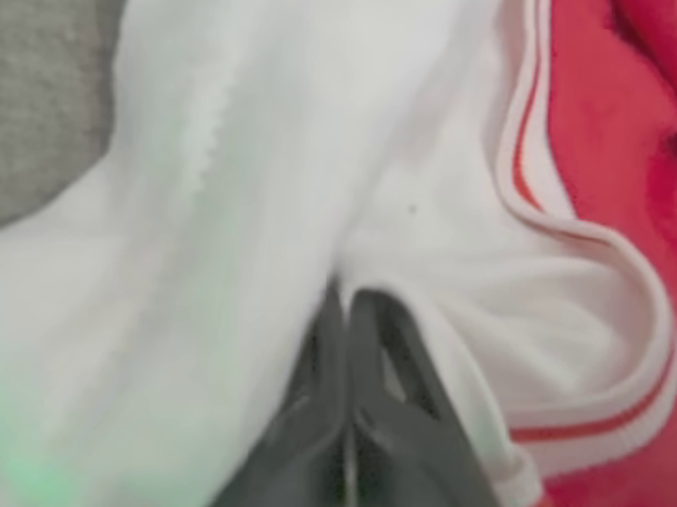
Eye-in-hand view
1. Find the depth of the spot at pixel x=28, y=475. Report lengths in inches. Roughly is fine. Write numbers in words.
Three inches.
2. please estimate depth for the spot at pixel x=527, y=7
Report lengths in inches. Roughly is fine. Write numbers in words.
Five inches.
3. How far would I have to move to get from the spot at pixel x=106, y=142 to the spot at pixel x=527, y=7 in a straight line? Report lengths in inches. Roughly is fine. Write numbers in words.
Three inches.
4. Please tell me the depth of the spot at pixel x=26, y=100 as seen from the camera. Report lengths in inches. Roughly is fine. Write numbers in words.
Three inches.
